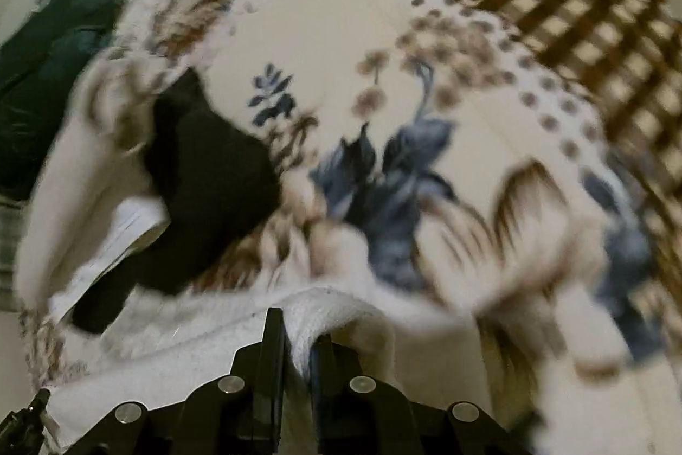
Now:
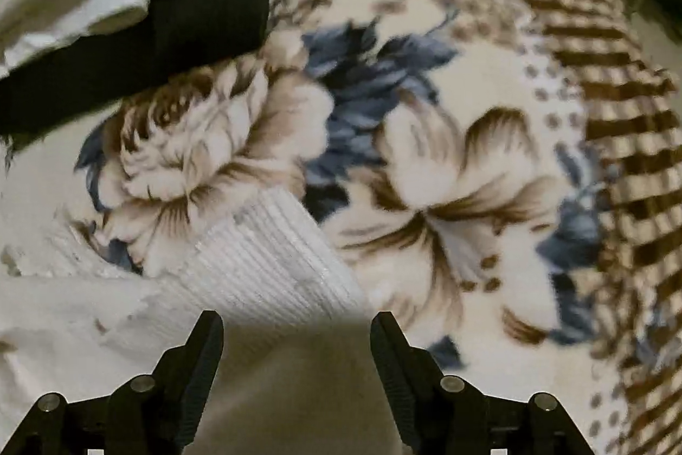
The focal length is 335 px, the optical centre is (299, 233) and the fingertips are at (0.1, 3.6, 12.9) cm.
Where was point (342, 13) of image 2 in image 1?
[332, 131]
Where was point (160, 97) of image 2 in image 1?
[222, 277]
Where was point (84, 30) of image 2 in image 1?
[125, 252]
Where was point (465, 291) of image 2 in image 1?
[536, 364]
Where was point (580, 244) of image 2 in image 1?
[634, 266]
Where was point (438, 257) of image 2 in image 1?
[505, 344]
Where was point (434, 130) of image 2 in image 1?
[463, 232]
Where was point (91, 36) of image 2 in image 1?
[132, 253]
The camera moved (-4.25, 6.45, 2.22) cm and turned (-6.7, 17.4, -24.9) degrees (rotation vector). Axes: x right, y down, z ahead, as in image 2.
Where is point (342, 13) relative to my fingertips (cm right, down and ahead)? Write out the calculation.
Same point in image 1: (332, 131)
Lens distortion: too large to triangulate
Estimated depth ≈ 21.3 cm
Right of the camera ≈ 3.2 cm
Down from the camera ≈ -16.6 cm
Offset = (right, down, depth) - fingertips = (3.2, -16.6, 21.3) - (0.1, 3.6, 12.9) = (3.1, -20.2, 8.4) cm
Between the fingers? no
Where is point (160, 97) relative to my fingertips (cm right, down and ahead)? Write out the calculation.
Same point in image 1: (222, 277)
Lens distortion: too large to triangulate
Estimated depth ≈ 23.1 cm
Right of the camera ≈ -11.0 cm
Down from the camera ≈ -10.6 cm
Offset = (right, down, depth) - fingertips = (-11.0, -10.6, 23.1) - (0.1, 3.6, 12.9) = (-11.1, -14.2, 10.2) cm
Between the fingers? no
